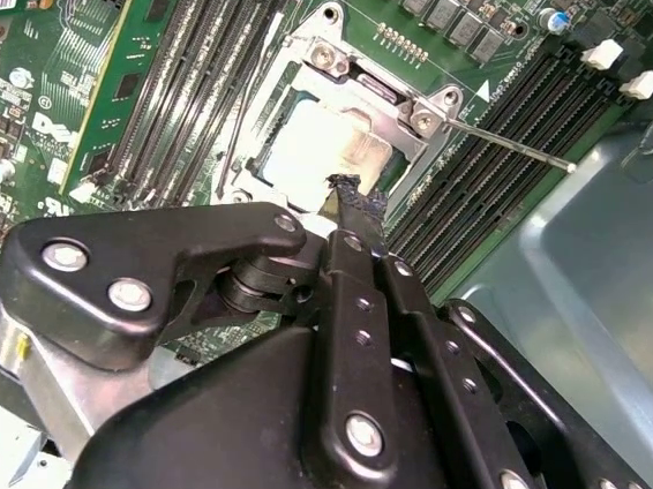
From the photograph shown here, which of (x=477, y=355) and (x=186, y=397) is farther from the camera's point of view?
(x=477, y=355)

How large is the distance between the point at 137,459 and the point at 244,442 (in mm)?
14

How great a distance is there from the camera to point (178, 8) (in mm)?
160

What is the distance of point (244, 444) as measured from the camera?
0.198 feet

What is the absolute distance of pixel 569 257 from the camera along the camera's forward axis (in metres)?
0.180

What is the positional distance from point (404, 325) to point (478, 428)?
3.2cm

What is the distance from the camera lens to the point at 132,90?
16.7cm

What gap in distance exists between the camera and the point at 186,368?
0.906 feet

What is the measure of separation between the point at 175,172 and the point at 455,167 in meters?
0.119

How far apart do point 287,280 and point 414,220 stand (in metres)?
0.108

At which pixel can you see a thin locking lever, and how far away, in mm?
[511, 144], 186 mm

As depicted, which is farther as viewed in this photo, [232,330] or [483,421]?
[232,330]

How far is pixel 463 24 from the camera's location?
160mm

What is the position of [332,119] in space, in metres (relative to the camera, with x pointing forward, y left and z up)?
(0.177, -0.002, 0.048)

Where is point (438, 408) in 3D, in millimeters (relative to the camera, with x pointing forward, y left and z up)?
(80, -20, -29)

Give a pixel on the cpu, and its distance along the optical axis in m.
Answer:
(309, 144), 0.182 m

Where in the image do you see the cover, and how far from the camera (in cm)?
(378, 87), 17.4 cm

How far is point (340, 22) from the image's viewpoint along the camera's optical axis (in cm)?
16.5

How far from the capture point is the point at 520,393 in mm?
101

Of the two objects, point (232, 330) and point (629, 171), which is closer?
point (629, 171)
